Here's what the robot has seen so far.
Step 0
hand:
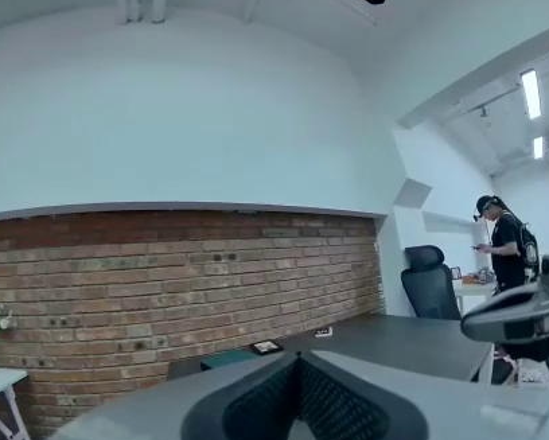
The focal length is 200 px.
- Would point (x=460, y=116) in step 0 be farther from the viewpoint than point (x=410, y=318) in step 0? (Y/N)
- Y.
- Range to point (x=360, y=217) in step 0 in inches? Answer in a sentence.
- In camera coordinates, point (x=360, y=217) in step 0 has a depth of 52.8 in.
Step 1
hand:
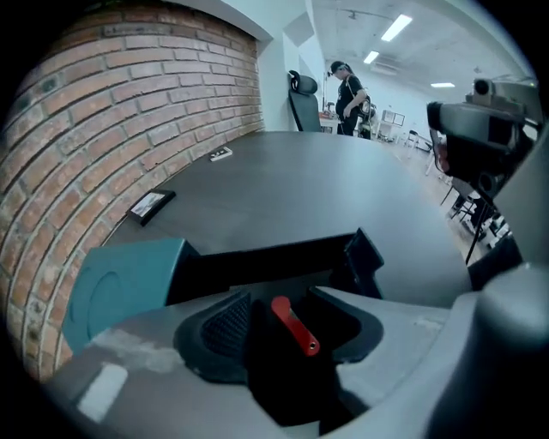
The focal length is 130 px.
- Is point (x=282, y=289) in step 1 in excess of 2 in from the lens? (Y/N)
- Y.
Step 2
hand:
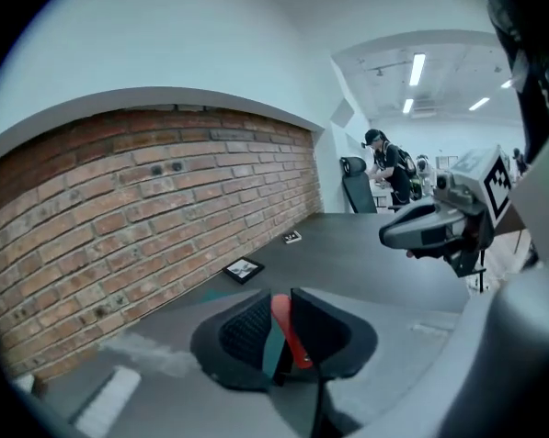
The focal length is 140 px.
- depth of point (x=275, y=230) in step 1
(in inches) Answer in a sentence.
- The depth of point (x=275, y=230) in step 1 is 7.2 in.
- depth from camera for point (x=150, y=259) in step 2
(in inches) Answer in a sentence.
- Point (x=150, y=259) in step 2 sits 13.8 in from the camera.
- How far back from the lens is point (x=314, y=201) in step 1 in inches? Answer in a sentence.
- The distance between the lens and point (x=314, y=201) in step 1 is 8.7 in.
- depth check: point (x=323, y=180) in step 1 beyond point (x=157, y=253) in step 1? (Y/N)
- Y.
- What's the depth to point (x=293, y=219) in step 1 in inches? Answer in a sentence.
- The distance from the camera to point (x=293, y=219) in step 1 is 7.6 in.
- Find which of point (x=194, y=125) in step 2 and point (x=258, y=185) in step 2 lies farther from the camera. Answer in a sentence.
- Of point (x=194, y=125) in step 2 and point (x=258, y=185) in step 2, the more distant from the viewpoint is point (x=258, y=185) in step 2.
